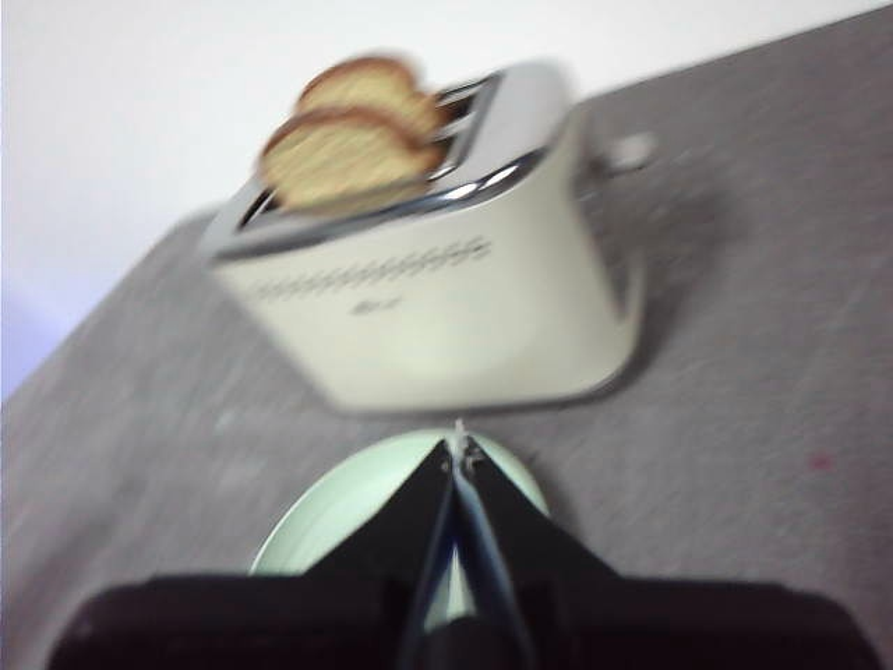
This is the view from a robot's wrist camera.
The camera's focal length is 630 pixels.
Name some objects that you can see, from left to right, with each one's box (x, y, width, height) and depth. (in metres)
cream toaster: [201, 63, 444, 349], 0.345 m
light green plate: [250, 429, 298, 145], 0.425 m
bread slice: [260, 107, 184, 101], 0.343 m
bread slice: [297, 56, 151, 84], 0.381 m

